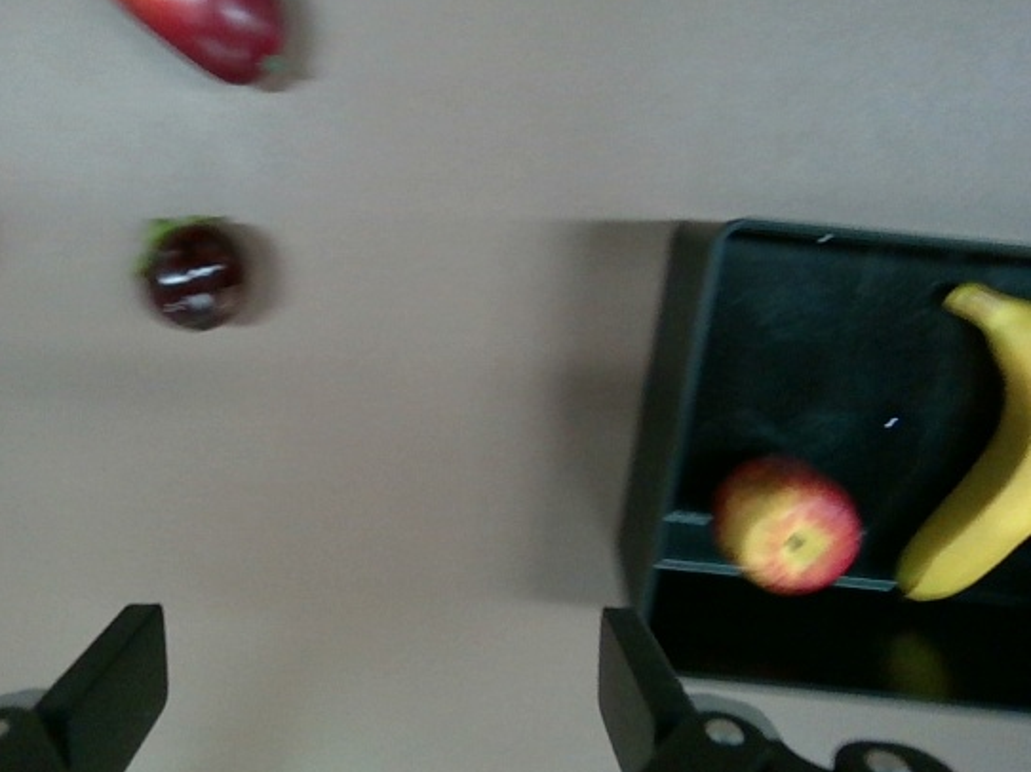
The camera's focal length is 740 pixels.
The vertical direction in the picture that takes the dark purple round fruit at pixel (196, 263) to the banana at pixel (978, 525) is down.
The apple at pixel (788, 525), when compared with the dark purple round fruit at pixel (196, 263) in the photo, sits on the right.
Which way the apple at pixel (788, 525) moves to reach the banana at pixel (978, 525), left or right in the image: right.
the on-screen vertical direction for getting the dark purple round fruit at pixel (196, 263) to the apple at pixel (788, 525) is down
